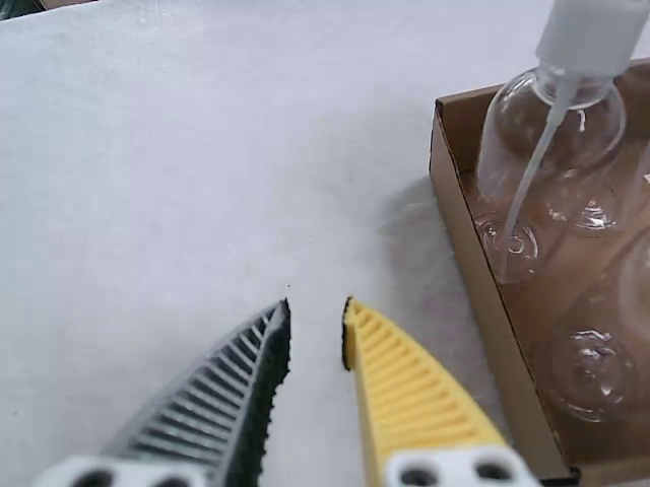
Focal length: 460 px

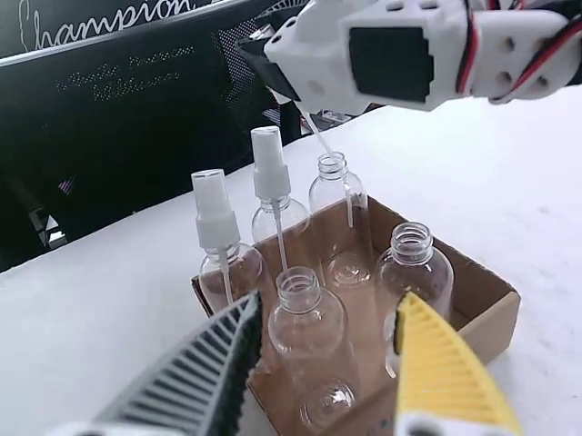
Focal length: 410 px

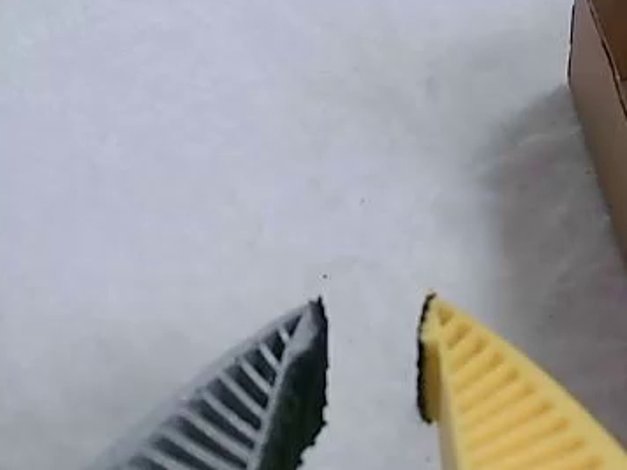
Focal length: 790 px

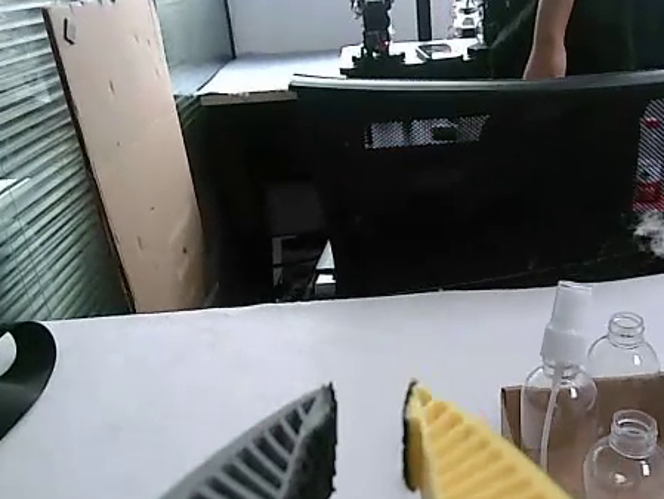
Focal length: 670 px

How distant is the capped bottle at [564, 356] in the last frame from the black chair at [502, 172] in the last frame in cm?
43.6 cm
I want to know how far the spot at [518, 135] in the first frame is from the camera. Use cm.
17.5 cm
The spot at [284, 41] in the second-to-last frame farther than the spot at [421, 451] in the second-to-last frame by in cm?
7.0 cm
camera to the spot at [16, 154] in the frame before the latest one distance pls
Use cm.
29.9 cm
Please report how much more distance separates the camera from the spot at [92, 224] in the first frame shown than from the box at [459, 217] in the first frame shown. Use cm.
6.4 cm
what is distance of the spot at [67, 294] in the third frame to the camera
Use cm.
26.9 cm
